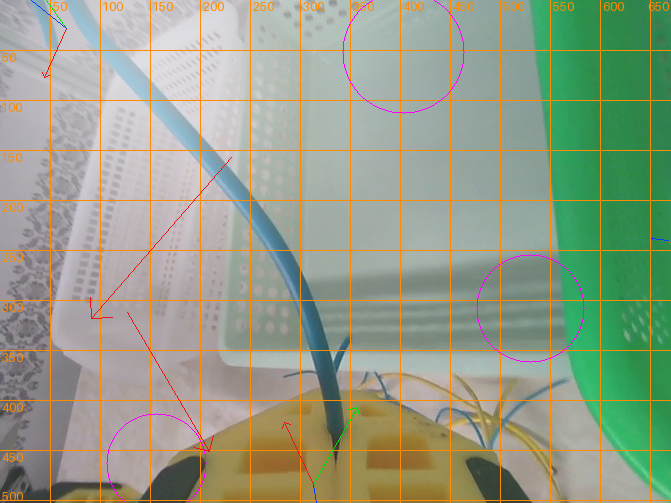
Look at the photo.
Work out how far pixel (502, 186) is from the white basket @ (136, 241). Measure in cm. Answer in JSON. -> {"estimate_cm": 44.5}
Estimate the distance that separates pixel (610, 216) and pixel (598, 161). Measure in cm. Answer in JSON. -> {"estimate_cm": 2.3}
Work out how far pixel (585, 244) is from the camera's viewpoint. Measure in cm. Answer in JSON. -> {"estimate_cm": 15.9}
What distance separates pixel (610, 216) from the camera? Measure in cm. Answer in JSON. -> {"estimate_cm": 16.4}
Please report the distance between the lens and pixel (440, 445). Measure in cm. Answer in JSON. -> {"estimate_cm": 6.7}
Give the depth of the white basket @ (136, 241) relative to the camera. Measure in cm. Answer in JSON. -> {"estimate_cm": 52.7}
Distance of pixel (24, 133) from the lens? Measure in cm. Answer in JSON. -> {"estimate_cm": 65.1}
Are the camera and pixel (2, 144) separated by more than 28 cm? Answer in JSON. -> {"estimate": true}
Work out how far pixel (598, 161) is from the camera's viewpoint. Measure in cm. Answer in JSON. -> {"estimate_cm": 16.6}
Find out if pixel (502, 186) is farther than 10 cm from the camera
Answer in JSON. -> {"estimate": true}
